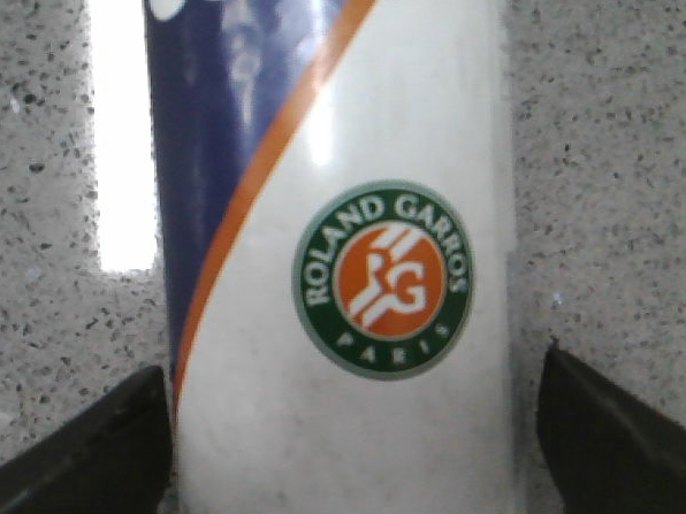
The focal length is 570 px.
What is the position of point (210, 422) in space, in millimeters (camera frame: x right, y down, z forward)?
(-22, 27, 93)

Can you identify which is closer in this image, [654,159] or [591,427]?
[591,427]

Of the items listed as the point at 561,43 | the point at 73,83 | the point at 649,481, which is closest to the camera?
the point at 649,481

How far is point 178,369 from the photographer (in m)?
0.096

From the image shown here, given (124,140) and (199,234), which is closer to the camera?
(199,234)

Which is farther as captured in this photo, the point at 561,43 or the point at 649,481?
the point at 561,43

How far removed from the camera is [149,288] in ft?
0.493

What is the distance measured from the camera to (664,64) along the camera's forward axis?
0.571 ft

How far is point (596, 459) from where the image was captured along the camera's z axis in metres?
0.093

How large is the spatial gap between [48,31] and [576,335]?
0.555 feet

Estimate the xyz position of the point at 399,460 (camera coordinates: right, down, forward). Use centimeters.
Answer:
(0.9, 3.3, 9.2)

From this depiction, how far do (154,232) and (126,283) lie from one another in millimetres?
15

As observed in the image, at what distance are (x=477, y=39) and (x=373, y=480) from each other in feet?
0.239

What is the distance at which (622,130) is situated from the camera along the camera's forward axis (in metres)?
0.173

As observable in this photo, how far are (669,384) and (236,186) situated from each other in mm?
166

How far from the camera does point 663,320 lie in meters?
0.183

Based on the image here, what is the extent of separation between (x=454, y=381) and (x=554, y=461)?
0.033 meters

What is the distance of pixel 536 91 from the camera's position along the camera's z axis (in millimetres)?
167

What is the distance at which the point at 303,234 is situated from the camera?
0.085 m

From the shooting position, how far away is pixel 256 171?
0.084 m

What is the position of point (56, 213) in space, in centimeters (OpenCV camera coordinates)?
(-7.2, -1.1, 14.4)

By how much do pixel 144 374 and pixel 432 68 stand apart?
0.247 ft

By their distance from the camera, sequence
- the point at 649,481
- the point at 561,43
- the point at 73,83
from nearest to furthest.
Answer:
1. the point at 649,481
2. the point at 73,83
3. the point at 561,43
